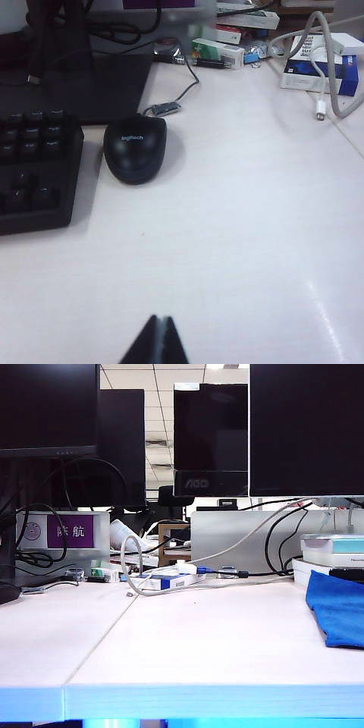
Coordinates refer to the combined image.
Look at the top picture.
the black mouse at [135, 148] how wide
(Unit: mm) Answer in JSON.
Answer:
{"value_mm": 59}
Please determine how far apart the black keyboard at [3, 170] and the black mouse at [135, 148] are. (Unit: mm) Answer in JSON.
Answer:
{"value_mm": 114}
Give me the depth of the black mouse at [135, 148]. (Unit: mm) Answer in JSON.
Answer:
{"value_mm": 317}
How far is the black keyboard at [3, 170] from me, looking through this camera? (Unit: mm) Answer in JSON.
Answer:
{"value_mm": 298}
